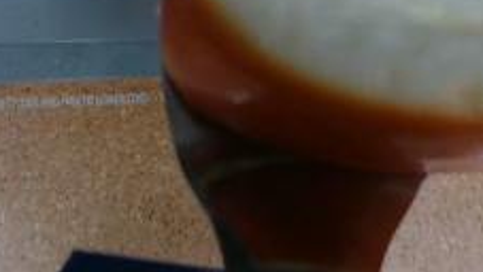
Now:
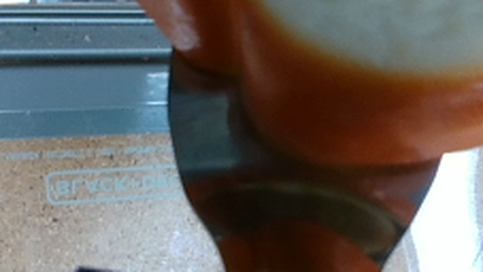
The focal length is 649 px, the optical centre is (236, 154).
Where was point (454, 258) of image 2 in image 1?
out of view
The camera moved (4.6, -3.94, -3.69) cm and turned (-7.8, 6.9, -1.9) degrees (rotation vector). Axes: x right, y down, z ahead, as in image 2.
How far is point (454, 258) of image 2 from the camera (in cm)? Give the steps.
In image 1: out of view, so can't triangulate
Depth ~ 31.5 cm
